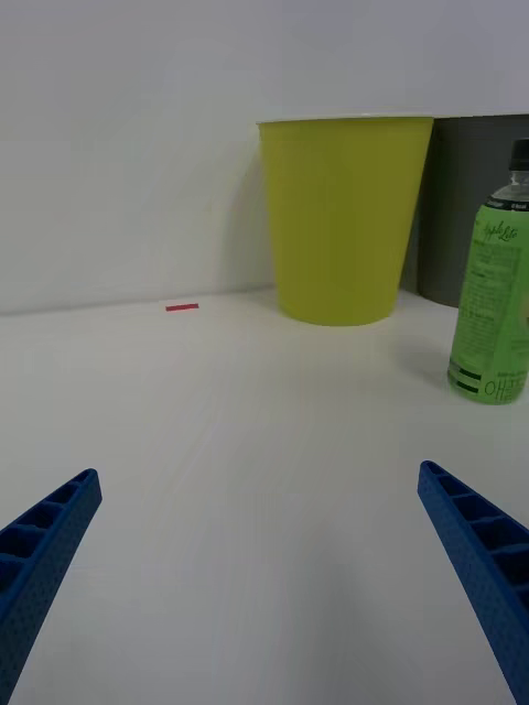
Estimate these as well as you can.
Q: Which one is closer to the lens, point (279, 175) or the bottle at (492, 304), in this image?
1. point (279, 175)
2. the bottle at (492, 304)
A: 2
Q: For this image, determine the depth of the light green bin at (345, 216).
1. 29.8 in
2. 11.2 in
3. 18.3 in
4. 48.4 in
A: 3
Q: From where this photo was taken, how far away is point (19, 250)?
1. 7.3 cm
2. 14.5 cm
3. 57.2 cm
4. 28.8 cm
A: 3
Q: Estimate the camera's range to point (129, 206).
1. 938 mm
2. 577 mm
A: 2
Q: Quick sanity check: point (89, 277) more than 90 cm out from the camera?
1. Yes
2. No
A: 2
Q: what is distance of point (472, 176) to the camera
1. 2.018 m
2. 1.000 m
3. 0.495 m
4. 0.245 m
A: 3
